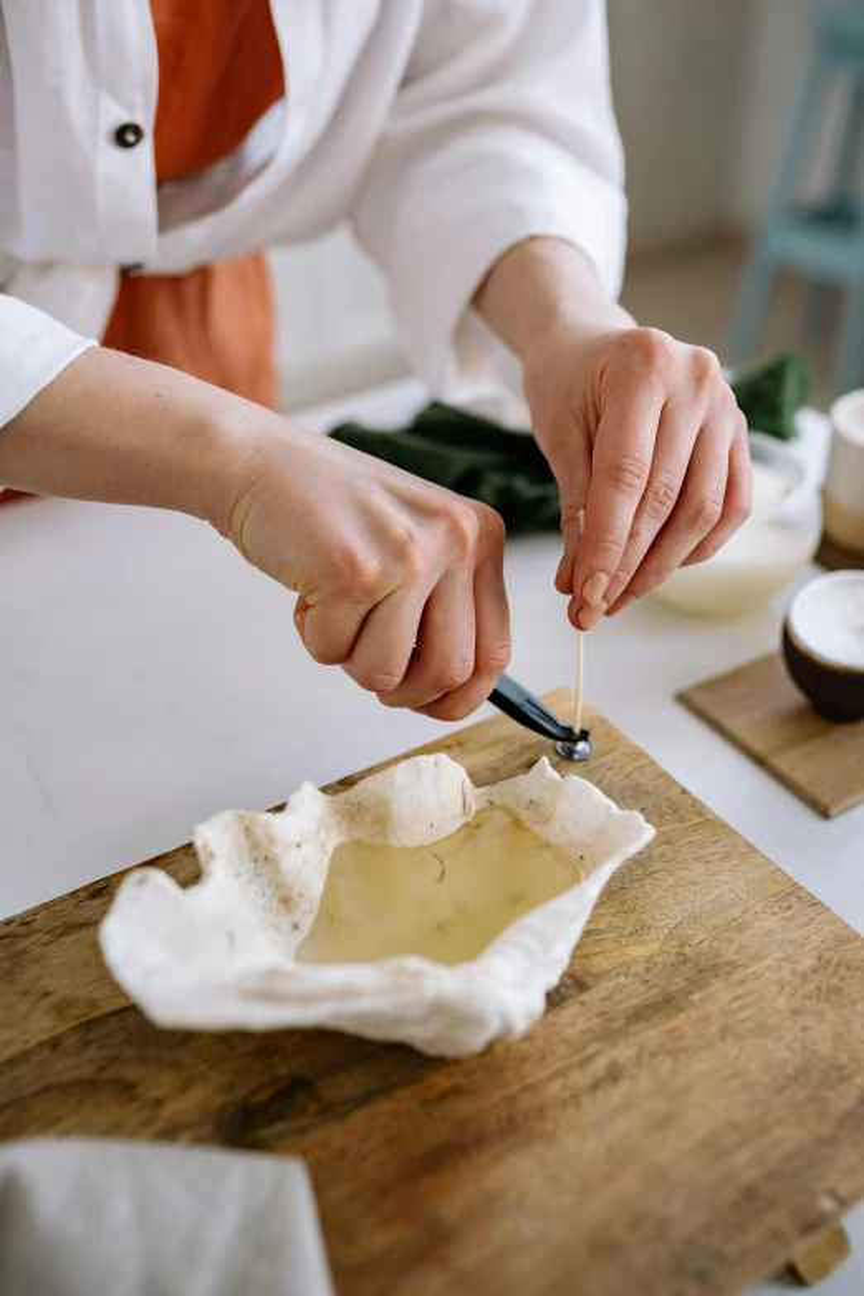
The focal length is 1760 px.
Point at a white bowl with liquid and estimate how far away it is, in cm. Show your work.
Pixel: (757, 542)
Edges: (704, 614), (806, 470)
Span in pixels = √((806 − 704)² + (614 − 470)²) = 176 px
Actual span ≈ 11.4 cm
Depth = focal length × actual span / span in pixels = 1760 × 11.4 / 176 = 114.0 cm
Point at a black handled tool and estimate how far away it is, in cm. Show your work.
Pixel: (540, 719)
Edges: (495, 686), (590, 755)
Span in pixels = √((590 − 495)² + (755 − 686)²) = 117 px
Actual span ≈ 6.8 cm
Depth = focal length × actual span / span in pixels = 1760 × 6.8 / 117 = 102.3 cm
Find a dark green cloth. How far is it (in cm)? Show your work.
Pixel: (520, 457)
Edges: (335, 437), (805, 398)
Span in pixels = √((805 − 335)² + (437 − 398)²) = 472 px
Actual span ≈ 33.4 cm
Depth = focal length × actual span / span in pixels = 1760 × 33.4 / 472 = 124.5 cm
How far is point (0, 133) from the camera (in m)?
1.089
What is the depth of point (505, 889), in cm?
90.7
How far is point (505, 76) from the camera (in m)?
1.235
